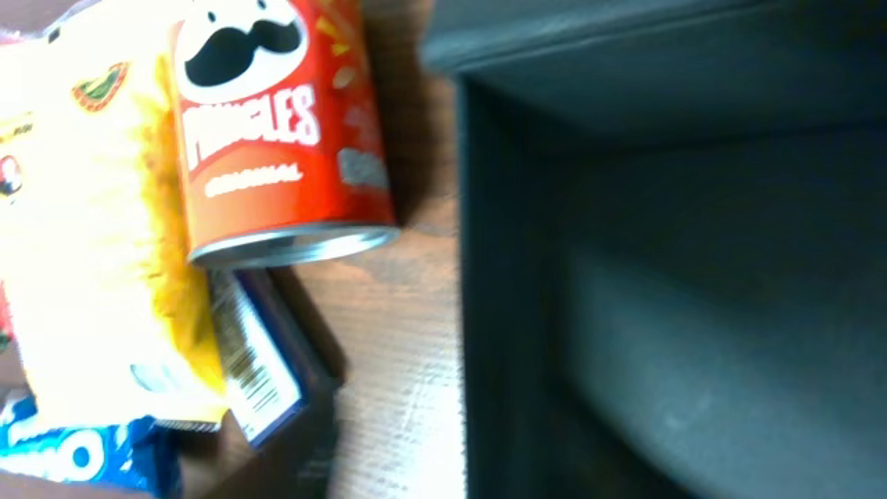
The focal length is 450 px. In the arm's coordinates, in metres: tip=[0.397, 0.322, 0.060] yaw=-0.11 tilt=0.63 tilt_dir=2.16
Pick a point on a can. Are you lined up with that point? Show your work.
Can: pixel (284, 178)
Spot straight below the gripper: (522, 355)
Offset right in the picture ~ -0.048 m
Offset up in the picture ~ 0.055 m
Picture right, in the arm's axes = (cos(yaw), sin(yaw)) = (cos(-0.11), sin(-0.11)) = (0.994, -0.110)
Picture up, in the arm's axes = (-sin(yaw), cos(yaw)) = (0.110, 0.994)
Move = offset right * picture right + offset up * picture up = -0.048 * (0.994, -0.110) + 0.055 * (0.110, 0.994) = (-0.042, 0.060) m
Goal = tip + move = (0.397, 0.322) + (-0.042, 0.060) = (0.355, 0.382) m
Distance to move = sqrt((-0.042)**2 + 0.060**2) = 0.073 m
Lined up (within 0.02 m)? 0.073 >= 0.02, so no
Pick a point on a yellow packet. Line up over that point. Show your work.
Yellow packet: pixel (108, 295)
Spot straight below the gripper: (522, 355)
Offset right in the picture ~ -0.136 m
Offset up in the picture ~ 0.019 m
Picture right, in the arm's axes = (cos(yaw), sin(yaw)) = (cos(-0.11), sin(-0.11)) = (0.994, -0.110)
Picture up, in the arm's axes = (-sin(yaw), cos(yaw)) = (0.110, 0.994)
Move = offset right * picture right + offset up * picture up = -0.136 * (0.994, -0.110) + 0.019 * (0.110, 0.994) = (-0.133, 0.034) m
Goal = tip + move = (0.397, 0.322) + (-0.133, 0.034) = (0.264, 0.356) m
Distance to move = sqrt((-0.133)**2 + 0.034**2) = 0.137 m
Lined up already (within 0.02 m)? 0.137 >= 0.02, so no
